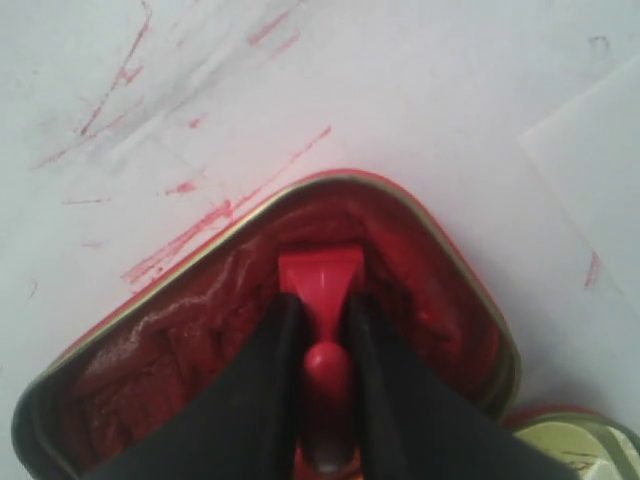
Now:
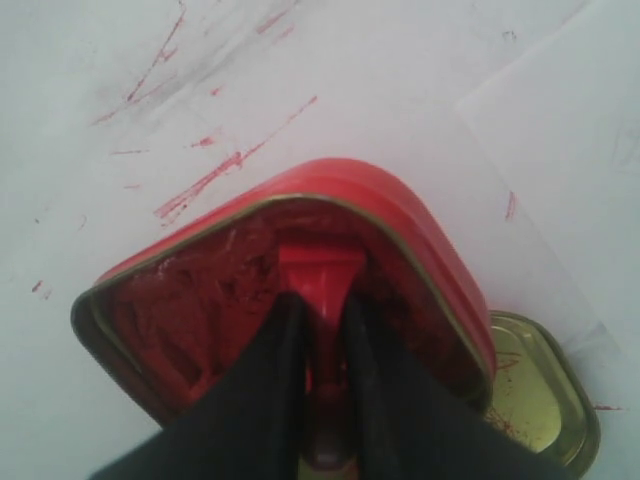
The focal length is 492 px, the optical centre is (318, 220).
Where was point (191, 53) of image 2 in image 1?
[161, 72]
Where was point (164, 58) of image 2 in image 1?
[126, 79]
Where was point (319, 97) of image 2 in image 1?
[333, 128]
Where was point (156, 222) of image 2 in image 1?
[125, 289]
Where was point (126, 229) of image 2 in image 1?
[88, 297]
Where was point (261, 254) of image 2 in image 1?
moved
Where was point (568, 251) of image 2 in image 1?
out of view
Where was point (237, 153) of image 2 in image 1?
[226, 202]
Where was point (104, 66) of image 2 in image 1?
[48, 90]
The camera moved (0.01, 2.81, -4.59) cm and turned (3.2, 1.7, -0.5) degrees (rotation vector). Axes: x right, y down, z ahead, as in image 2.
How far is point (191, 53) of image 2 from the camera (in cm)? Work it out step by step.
Same point in image 1: (161, 72)
Lens distortion: small
Corrected for the turn = (161, 72) rotated by (-3.2, -1.7, 0.5) degrees = (148, 99)
Disparity in y = 99 − 53 = 46 px
Pixels from centre = 99 − 220 = -121 px
Depth = (focal length × move down − pixels from centre × move ahead) / disparity = (492 × 2.81 − (-121) × (-4.59)) / 46 = (1382.52 − 555.39) / 46 = 827.13 / 46 = 18.0 cm
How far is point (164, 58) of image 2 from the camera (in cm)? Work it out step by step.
Same point in image 1: (126, 79)
Lens distortion: small
Corrected for the turn = (126, 79) rotated by (-3.2, -1.7, 0.5) degrees = (113, 105)
Disparity in x = 113 − 164 = -51 px
Pixels from centre = 113 − 318 = -205 px
Depth = (focal length × move right − pixels from centre × move ahead) / disparity = (492 × 0.01 − (-205) × (-4.59)) / (-51) = (4.92 − 940.95) / (-51) = -936.03 / (-51) = 18.4 cm
